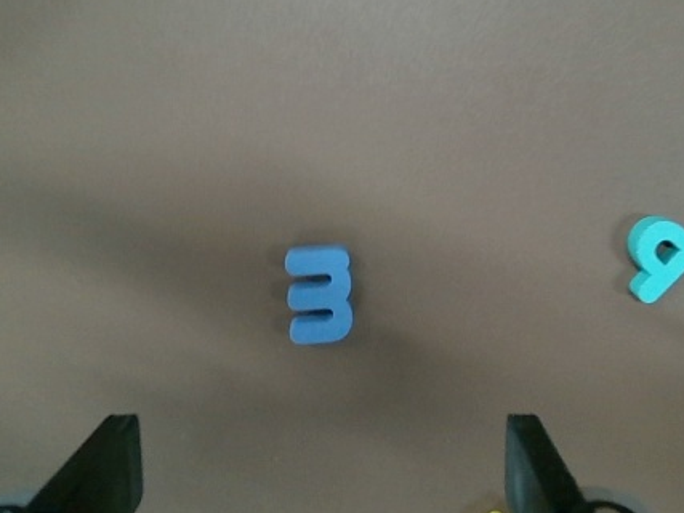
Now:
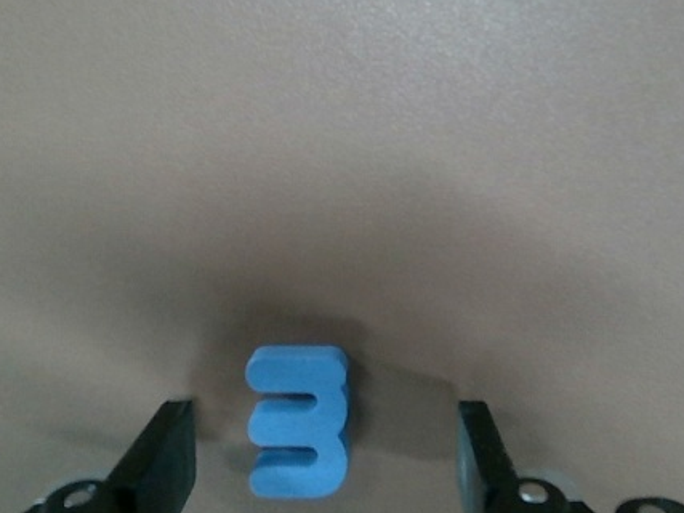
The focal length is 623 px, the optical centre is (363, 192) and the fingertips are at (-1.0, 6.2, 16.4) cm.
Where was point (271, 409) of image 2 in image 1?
[301, 287]
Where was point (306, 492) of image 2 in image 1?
[328, 338]
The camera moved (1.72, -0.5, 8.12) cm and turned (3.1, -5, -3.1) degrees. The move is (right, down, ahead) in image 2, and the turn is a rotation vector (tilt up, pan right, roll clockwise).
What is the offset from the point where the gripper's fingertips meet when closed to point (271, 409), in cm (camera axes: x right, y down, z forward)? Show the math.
In image 1: (301, 287)
Lens distortion: small
Corrected for the turn = (301, 287) rotated by (-3.1, 5, 3.1) degrees = (349, 319)
Parallax in y = 319 - 409 = -90 px
Pixels from centre = 319 - 192 = 127 px
Depth = (focal length * move down - pixels from centre * move ahead) / parallax = (623 * (-0.5) - 127 * 8.12) / (-90) = (-311.5 - 1031.24) / (-90) = -1342.74 / (-90) = 14.9 cm
Right of the camera = (x - centre x) * depth / focal length = (271 - 363) * 14.9 / 623 = -2.2 cm
Down from the camera = (y - centre y) * depth / focal length = (409 - 192) * 14.9 / 623 = 5.2 cm
From the fingertips = (right, down, depth) - fingertips = (-2.2, 5.2, 14.9) - (-1.0, 6.2, 16.4) = (-1.2, -1.0, -1.5) cm
Between the fingers? maybe
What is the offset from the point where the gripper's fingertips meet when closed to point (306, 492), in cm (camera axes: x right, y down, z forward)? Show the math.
In image 1: (328, 338)
Lens distortion: small
Corrected for the turn = (328, 338) rotated by (-3.1, 5, 3.1) degrees = (373, 373)
Parallax in y = 373 - 492 = -119 px
Pixels from centre = 373 - 192 = 181 px
Depth = (focal length * move down - pixels from centre * move ahead) / parallax = (623 * (-0.5) - 181 * 8.12) / (-119) = (-311.5 - 1469.72) / (-119) = -1781.22 / (-119) = 15.0 cm
Right of the camera = (x - centre x) * depth / focal length = (306 - 363) * 15.0 / 623 = -1.4 cm
Down from the camera = (y - centre y) * depth / focal length = (492 - 192) * 15.0 / 623 = 7.2 cm
From the fingertips = (right, down, depth) - fingertips = (-1.4, 7.2, 15.0) - (-1.0, 6.2, 16.4) = (-0.4, 1.0, -1.4) cm
Between the fingers? yes
